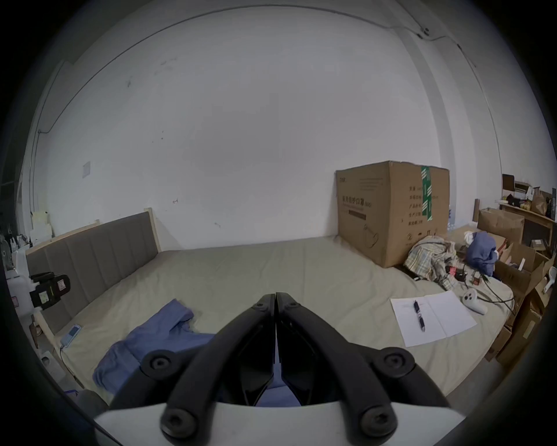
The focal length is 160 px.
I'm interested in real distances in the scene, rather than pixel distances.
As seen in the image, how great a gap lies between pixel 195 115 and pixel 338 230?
142.7cm

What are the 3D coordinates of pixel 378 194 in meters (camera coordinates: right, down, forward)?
(0.468, -0.136, 0.677)

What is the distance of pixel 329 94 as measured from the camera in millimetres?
988

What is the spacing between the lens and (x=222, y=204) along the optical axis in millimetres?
1149

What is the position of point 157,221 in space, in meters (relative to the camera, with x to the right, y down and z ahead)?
(-1.010, -0.017, 1.146)

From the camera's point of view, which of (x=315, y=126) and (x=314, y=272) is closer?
(x=314, y=272)

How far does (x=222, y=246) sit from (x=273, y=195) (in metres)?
0.539

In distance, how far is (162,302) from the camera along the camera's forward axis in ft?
1.691

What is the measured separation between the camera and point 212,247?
116.9cm

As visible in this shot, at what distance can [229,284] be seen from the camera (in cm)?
66.9

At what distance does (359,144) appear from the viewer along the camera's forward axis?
1.080 metres

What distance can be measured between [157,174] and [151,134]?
1.217 feet

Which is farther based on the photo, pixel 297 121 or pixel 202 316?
pixel 297 121

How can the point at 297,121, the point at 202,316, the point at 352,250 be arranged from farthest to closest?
the point at 297,121, the point at 352,250, the point at 202,316

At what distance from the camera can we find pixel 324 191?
1.163 meters

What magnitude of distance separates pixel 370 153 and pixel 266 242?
1.083 meters

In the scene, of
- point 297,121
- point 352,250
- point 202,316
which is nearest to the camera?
point 202,316

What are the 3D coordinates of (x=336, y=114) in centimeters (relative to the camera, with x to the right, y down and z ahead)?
(43.7, -82.6, 102.9)

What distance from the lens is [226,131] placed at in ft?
3.390

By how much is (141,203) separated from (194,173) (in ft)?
1.975

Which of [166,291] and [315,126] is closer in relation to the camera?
[166,291]

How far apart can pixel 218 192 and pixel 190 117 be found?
658mm

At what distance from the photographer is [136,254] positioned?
85.5 centimetres
